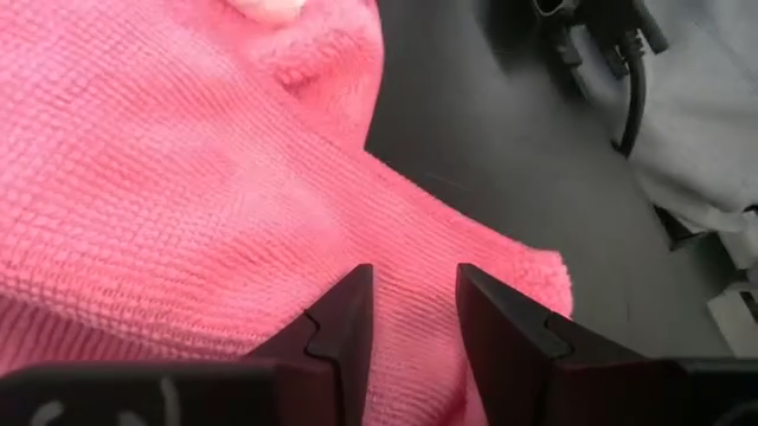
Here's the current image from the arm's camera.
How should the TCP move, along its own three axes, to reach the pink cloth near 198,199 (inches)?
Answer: Left 2.1 inches / up 1.1 inches / back 0.3 inches.
